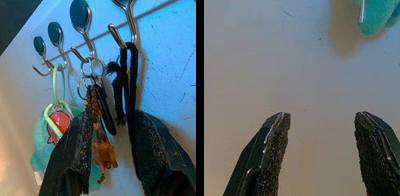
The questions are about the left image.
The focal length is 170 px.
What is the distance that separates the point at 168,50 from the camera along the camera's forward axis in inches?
3.24

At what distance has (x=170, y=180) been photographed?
0.069 metres

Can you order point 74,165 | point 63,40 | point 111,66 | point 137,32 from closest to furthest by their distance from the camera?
1. point 74,165
2. point 137,32
3. point 111,66
4. point 63,40

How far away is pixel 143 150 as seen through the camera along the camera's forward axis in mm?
88

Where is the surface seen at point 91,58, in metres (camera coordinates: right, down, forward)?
(-0.005, -0.029, 0.118)

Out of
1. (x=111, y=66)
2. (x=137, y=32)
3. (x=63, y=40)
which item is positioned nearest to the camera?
(x=137, y=32)

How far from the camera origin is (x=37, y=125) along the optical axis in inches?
5.58

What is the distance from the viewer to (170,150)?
0.241ft

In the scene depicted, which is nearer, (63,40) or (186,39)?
(186,39)

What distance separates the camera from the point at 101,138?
0.120 meters

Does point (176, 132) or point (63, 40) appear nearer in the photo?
point (176, 132)

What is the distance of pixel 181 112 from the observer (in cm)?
8.9

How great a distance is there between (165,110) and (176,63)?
27mm

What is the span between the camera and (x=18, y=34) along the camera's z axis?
0.709 ft

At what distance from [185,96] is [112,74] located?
0.048 metres

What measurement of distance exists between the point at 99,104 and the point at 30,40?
0.132 m

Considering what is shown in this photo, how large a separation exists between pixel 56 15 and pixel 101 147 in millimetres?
111

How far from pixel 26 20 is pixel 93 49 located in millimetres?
116

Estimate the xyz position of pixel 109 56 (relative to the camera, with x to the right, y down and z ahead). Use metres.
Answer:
(0.008, -0.028, 0.109)

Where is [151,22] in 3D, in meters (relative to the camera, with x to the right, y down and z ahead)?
(0.027, -0.038, 0.083)

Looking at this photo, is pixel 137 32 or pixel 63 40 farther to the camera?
pixel 63 40

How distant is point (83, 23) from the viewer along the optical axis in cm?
10.9

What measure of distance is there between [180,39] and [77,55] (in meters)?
0.073
